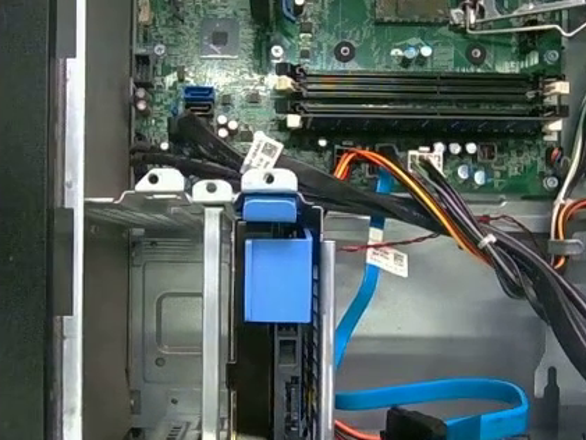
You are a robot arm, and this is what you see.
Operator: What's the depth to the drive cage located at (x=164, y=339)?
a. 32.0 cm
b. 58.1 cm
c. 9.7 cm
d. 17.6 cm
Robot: a
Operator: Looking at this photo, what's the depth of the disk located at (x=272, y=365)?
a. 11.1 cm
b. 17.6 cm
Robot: b
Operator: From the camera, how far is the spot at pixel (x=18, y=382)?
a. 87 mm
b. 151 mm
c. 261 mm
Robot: b
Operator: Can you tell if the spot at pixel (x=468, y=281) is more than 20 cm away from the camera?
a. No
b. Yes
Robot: b
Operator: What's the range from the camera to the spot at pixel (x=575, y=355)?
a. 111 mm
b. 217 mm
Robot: b
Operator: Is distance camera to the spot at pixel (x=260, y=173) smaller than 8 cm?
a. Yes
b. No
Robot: b
